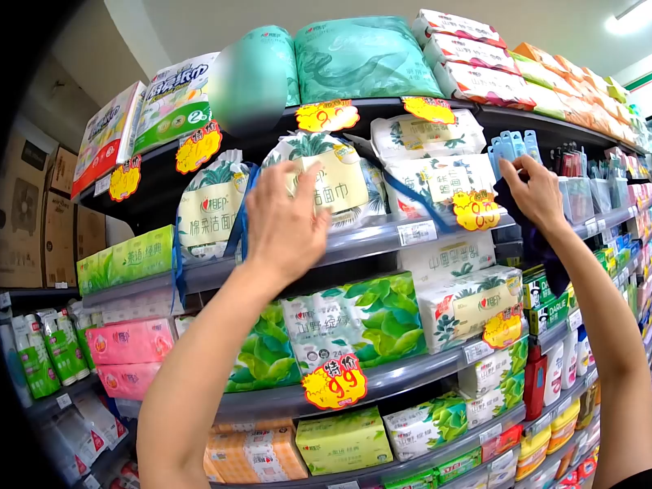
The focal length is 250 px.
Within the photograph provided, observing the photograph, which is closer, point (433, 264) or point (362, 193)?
point (362, 193)

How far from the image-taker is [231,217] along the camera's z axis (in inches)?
13.87

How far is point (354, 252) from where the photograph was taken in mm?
347

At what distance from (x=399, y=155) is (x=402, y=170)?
0.110 feet

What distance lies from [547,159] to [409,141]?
49.8cm

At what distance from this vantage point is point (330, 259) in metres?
0.346

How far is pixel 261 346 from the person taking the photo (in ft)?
1.221

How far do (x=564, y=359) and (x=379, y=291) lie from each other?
57.4 cm

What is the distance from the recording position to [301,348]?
0.377 meters

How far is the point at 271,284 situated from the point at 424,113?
0.349 metres

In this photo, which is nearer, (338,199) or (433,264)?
(338,199)

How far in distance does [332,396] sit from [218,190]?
1.152 feet

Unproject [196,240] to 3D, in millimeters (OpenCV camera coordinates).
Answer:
(-202, -8, 352)

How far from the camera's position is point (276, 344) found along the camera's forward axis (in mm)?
375

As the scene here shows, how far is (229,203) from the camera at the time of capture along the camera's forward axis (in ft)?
1.159

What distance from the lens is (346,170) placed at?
13.27 inches

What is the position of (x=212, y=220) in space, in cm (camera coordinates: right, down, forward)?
(-17.4, -3.6, 35.1)

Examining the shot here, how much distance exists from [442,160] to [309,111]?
23.3cm

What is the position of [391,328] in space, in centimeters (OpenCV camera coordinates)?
(9.9, 13.2, 36.6)

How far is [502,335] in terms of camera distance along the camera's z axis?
33.6 centimetres
